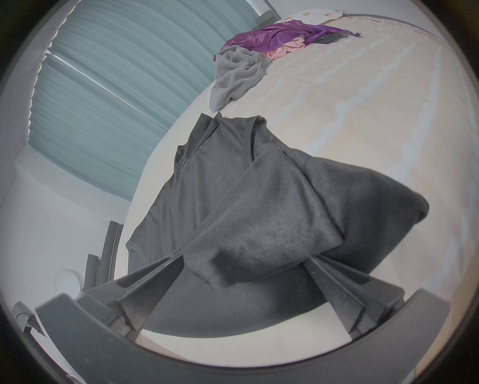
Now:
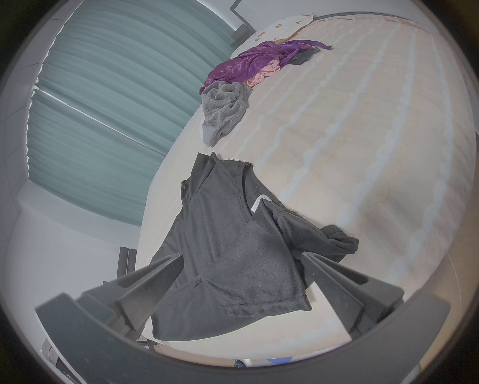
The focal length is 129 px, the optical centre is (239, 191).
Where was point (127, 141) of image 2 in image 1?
[131, 112]
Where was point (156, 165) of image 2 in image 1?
[156, 141]
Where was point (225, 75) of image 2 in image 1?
[245, 41]
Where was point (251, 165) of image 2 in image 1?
[264, 120]
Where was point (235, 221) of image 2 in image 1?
[234, 183]
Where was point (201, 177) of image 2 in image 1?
[200, 140]
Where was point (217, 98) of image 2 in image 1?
[233, 60]
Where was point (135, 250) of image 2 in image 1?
[122, 225]
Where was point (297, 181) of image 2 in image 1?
[326, 134]
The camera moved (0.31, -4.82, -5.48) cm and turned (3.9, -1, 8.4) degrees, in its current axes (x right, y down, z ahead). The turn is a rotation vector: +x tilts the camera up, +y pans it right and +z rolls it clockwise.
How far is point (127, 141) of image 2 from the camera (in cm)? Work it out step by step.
Same point in image 1: (131, 112)
Lens distortion: too large to triangulate
Estimated depth: about 121.7 cm
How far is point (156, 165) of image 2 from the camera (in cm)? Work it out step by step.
Same point in image 1: (156, 141)
Lens distortion: too large to triangulate
Estimated depth: about 157.5 cm
